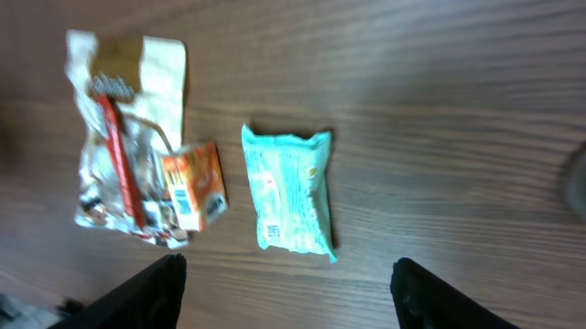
[request] After rotating the image a quarter turn to the left, would the barcode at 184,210 sit above or below the teal packet at 286,158?
a) below
b) above
[reply] a)
[request] If someone pokes the right side of the teal packet at 286,158 from the camera's perspective, does it slide closer or farther with respect to the barcode?
a) farther
b) closer
[reply] b)
